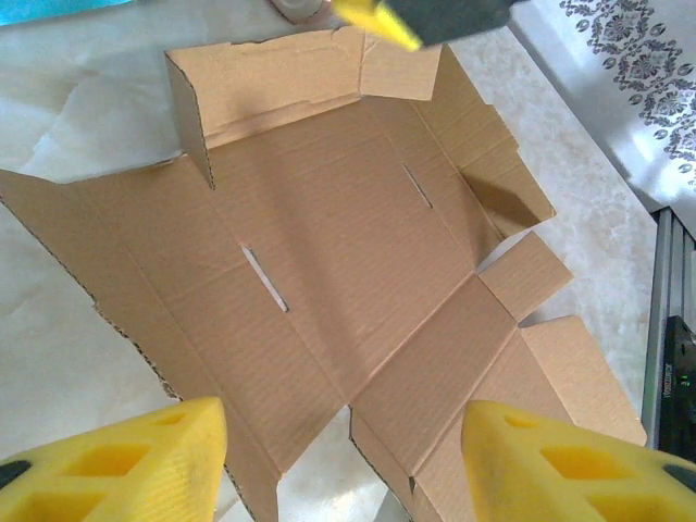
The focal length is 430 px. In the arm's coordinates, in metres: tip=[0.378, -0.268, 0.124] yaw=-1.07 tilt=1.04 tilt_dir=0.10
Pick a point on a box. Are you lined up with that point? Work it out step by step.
Box: pixel (298, 290)
Going straight down, the gripper lands at: (200, 446)
Offset right in the image ≈ 0.039 m
Offset up in the image ≈ 0.078 m
Image right, in the arm's axes = (cos(yaw), sin(yaw)) = (cos(-1.07), sin(-1.07)) = (0.480, -0.877)
Image up, in the arm's axes = (-sin(yaw), cos(yaw)) = (0.877, 0.480)
Move = offset right × image right + offset up × image up = 0.039 × (0.480, -0.877) + 0.078 × (0.877, 0.480) = (0.087, 0.003) m
Target = tip + move = (0.378, -0.268) + (0.087, 0.003) = (0.465, -0.265) m
Distance to move = √(0.087² + 0.003²) = 0.087 m
Lined up (within 0.02 m)? 0.087 ≥ 0.02, so no
